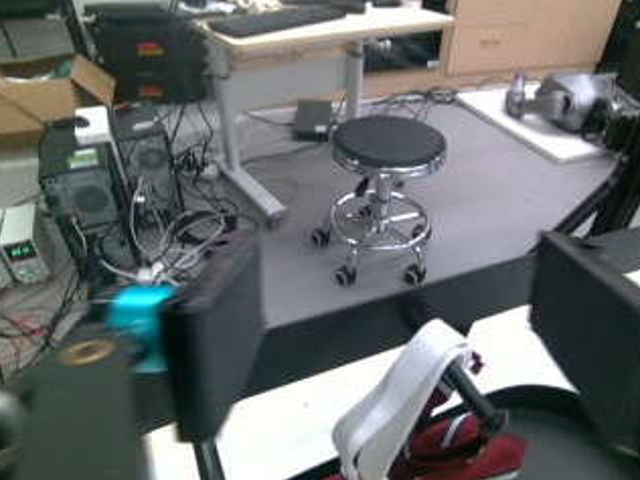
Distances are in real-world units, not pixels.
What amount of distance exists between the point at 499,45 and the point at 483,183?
1.481 meters

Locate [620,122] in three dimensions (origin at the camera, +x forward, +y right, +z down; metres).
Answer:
(2.003, 1.455, -0.569)

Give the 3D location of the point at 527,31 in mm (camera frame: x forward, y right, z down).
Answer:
(2860, 1409, -1416)

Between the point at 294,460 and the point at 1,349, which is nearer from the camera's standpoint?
the point at 294,460

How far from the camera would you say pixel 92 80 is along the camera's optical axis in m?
2.184

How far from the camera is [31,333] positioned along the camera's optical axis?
1281 millimetres

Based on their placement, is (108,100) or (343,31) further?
(108,100)

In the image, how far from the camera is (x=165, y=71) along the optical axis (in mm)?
2481

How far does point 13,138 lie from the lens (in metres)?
2.071

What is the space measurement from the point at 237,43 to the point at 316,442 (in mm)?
1082

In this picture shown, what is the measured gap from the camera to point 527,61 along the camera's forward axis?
300.3 cm

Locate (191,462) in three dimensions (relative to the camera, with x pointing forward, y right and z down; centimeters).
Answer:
(28.2, -8.0, 14.0)

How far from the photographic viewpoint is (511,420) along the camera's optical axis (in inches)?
11.61

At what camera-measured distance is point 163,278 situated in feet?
4.647

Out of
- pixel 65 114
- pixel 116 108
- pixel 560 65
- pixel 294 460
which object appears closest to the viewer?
pixel 294 460

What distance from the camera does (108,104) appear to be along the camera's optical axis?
7.108 ft

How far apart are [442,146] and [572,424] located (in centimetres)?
98.7

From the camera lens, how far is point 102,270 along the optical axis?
4.603 ft

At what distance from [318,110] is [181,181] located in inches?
36.34

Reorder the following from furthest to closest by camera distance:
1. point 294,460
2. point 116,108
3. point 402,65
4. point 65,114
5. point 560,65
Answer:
point 560,65, point 402,65, point 65,114, point 116,108, point 294,460

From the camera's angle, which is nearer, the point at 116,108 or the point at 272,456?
the point at 272,456

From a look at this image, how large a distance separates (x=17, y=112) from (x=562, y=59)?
11.058 ft

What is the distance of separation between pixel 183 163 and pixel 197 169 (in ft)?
0.205
